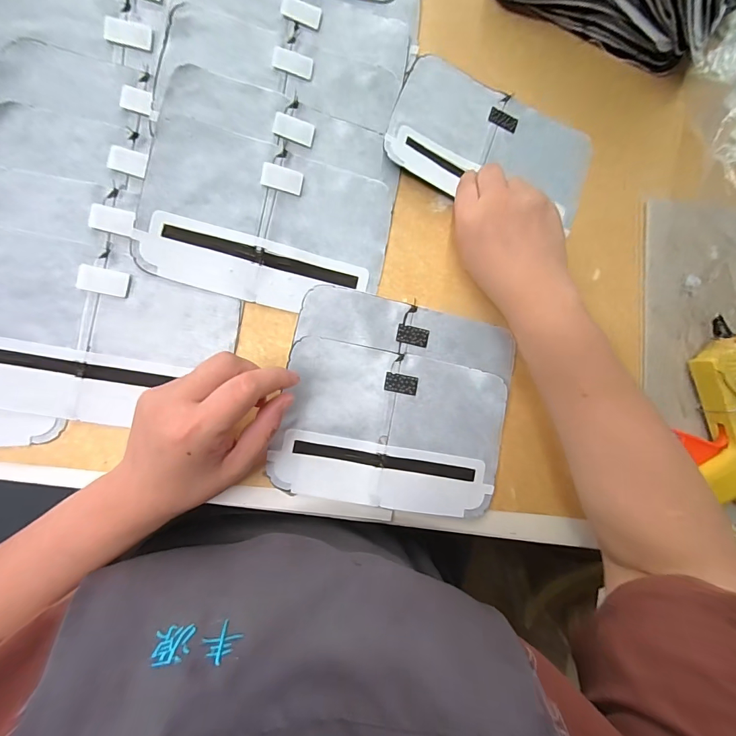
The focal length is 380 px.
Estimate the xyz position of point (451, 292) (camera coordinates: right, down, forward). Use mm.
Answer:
(76, -69, 341)

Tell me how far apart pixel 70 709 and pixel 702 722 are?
281mm

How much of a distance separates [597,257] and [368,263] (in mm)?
227

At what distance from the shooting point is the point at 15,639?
0.167 m

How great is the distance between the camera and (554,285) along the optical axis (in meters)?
0.273

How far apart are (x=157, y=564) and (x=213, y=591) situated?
0.139 ft

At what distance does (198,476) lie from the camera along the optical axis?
0.233 m

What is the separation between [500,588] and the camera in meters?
0.566

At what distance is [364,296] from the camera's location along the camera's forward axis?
32.8 centimetres

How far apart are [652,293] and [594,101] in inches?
7.92

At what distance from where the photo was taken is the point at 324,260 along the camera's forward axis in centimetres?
32.3

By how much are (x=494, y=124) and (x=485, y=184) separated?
0.109m

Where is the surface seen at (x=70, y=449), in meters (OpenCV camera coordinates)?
(-0.224, 0.061, 0.283)

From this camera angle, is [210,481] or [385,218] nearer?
[210,481]

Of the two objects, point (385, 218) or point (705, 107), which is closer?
point (385, 218)

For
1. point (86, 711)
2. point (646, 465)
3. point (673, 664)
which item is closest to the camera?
point (86, 711)

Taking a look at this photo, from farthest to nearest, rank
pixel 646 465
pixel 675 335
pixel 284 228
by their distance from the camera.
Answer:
1. pixel 675 335
2. pixel 284 228
3. pixel 646 465

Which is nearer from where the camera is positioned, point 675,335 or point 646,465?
point 646,465

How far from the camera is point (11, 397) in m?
0.277

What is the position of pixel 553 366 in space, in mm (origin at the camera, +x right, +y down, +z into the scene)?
(138, -1, 279)

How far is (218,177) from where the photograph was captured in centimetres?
30.5

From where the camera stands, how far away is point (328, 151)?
0.326 metres

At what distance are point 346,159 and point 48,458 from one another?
33.6 cm
